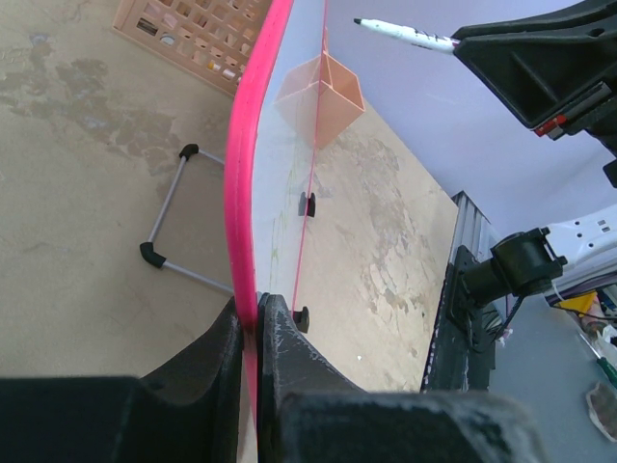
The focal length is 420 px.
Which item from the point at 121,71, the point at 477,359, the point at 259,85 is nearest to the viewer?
the point at 259,85

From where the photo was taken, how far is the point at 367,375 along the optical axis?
1.512 feet

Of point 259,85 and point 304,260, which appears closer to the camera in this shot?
point 259,85

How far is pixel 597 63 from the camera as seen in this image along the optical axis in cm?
28.3

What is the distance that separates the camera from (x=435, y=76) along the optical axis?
0.831 m

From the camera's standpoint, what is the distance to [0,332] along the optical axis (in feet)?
0.820

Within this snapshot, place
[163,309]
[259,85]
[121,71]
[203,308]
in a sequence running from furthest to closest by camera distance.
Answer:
1. [121,71]
2. [203,308]
3. [163,309]
4. [259,85]

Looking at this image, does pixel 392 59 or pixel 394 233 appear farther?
pixel 392 59

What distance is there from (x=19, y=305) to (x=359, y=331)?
0.344m

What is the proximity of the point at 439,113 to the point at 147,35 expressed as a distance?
60.2cm

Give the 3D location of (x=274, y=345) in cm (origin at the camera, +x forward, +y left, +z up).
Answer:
(9.7, 0.8, -2.7)

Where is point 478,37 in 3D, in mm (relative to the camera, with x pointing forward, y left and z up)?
(287, -115, 131)

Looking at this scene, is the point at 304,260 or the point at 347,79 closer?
the point at 304,260

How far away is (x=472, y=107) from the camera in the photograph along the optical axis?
83.5 cm

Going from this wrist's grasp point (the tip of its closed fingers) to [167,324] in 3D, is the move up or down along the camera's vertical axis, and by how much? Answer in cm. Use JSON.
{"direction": "down", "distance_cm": 4.9}

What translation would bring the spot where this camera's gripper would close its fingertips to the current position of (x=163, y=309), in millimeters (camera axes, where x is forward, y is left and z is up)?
(187, 103, -38)

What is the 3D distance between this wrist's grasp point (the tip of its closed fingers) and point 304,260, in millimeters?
336

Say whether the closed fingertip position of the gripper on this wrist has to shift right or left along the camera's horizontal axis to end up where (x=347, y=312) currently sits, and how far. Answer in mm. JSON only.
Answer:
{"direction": "right", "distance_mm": 62}

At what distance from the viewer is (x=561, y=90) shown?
0.297 meters

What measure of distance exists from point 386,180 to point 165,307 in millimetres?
488

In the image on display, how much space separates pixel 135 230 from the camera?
13.83 inches

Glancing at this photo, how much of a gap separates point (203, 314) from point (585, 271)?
0.786m

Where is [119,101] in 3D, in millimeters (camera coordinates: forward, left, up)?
(409, 193, 132)

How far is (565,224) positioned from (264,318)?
0.613 meters

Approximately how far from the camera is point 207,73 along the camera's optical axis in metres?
0.517

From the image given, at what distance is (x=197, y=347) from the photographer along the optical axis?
0.306 ft

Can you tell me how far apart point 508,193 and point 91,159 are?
2.693 feet
